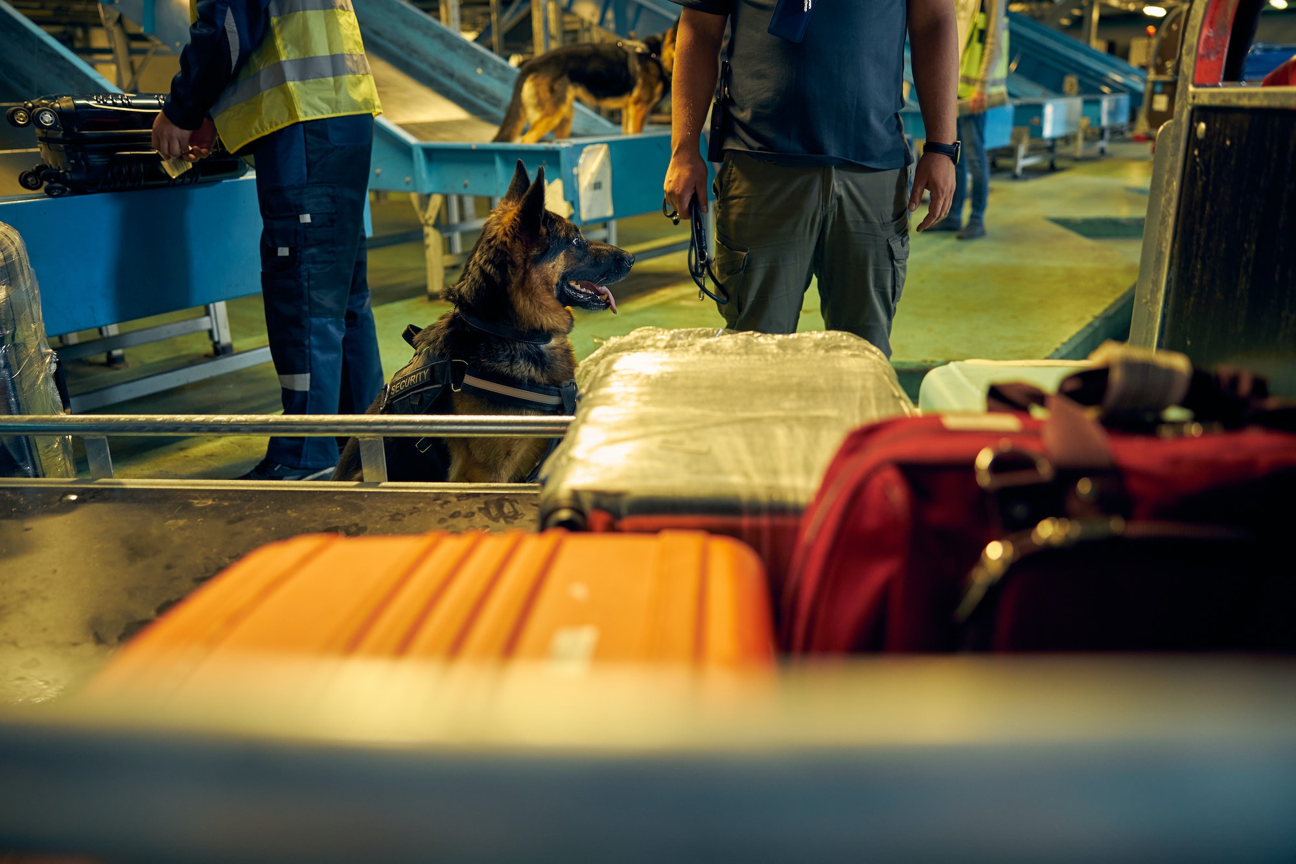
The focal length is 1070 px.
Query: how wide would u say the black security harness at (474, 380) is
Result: about 0.40 m
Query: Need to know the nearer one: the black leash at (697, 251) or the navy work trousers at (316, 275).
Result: the black leash
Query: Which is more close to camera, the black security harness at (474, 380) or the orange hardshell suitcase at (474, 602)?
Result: the orange hardshell suitcase
